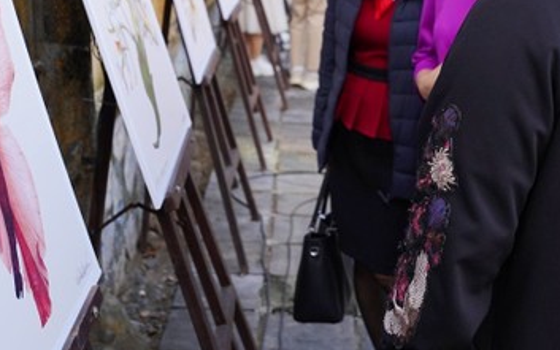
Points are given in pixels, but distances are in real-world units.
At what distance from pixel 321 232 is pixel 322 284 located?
15cm

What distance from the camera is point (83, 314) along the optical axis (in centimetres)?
192

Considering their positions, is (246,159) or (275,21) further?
(275,21)

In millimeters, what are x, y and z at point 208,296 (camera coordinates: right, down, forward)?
(-213, 363, 3304)

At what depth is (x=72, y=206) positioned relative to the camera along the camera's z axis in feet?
6.51

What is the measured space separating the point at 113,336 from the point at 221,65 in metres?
6.01

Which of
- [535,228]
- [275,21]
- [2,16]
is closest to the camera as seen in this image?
[535,228]

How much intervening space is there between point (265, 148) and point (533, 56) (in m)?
5.65

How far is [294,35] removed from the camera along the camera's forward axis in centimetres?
878

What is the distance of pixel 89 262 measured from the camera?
79.7 inches

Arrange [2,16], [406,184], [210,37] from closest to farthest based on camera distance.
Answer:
[2,16] < [406,184] < [210,37]

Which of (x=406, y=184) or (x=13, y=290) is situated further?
(x=406, y=184)

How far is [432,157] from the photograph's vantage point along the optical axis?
5.16 ft

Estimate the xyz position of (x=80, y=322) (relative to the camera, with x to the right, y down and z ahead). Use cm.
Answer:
(-34, 25, 189)

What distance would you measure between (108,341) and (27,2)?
119 centimetres

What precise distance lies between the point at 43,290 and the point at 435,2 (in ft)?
4.85

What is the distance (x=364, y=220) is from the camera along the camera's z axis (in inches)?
123

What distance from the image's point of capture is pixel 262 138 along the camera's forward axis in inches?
291

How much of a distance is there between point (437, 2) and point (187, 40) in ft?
4.51

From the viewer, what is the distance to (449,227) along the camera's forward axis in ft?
5.05

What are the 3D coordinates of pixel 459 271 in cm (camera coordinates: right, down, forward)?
(25, 14, 155)

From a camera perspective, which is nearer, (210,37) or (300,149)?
(210,37)

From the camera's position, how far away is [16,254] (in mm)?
1665
